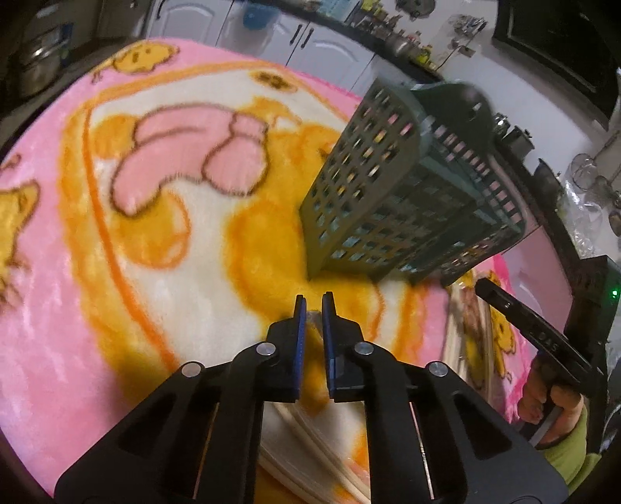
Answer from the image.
State how much farther from the camera the surface at (x=306, y=276) is than the surface at (x=392, y=187). Answer in cm. 6.2 centimetres.
What's the camera's distance to the green lattice holder at pixel (x=372, y=194)? Answer in cm. 11.2 centimetres.
Compute the depth of the surface at (x=342, y=383) in camera coordinates. Answer in cm. 6.4 centimetres.
Q: distance between the green lattice holder at pixel (x=372, y=194) and the surface at (x=404, y=259)? Answer in cm. 7.2 centimetres.
I'd like the distance from the camera to the surface at (x=327, y=68). Answer in cm. 104.8 centimetres.
Ranking the surface at (x=404, y=259) and the surface at (x=339, y=221) by distance from the camera, which comes out farther? The surface at (x=404, y=259).
